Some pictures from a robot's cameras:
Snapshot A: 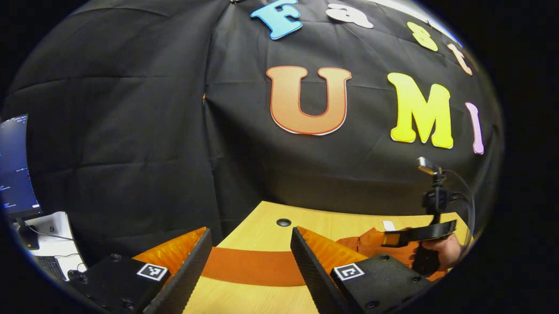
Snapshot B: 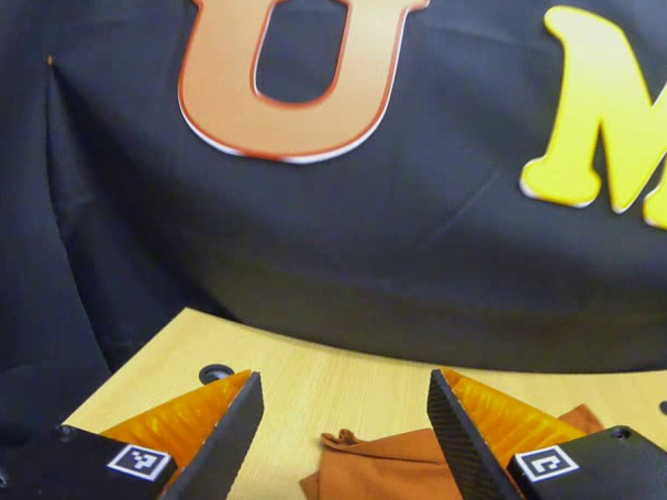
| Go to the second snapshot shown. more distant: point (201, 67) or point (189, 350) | Point (189, 350). |
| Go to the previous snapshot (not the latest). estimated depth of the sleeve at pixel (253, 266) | 32.5 centimeters. |
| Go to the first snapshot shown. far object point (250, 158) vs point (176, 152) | Point (250, 158). |
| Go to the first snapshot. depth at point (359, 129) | 56.6 centimeters. |
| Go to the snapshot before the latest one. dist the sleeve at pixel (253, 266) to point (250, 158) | 47.5 centimeters. |
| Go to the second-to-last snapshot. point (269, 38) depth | 58.8 centimeters. |
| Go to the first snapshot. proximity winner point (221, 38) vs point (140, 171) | Point (140, 171). |
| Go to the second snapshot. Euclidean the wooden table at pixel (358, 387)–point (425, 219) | 30.9 centimeters. |
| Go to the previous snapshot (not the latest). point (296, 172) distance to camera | 65.4 centimeters. |
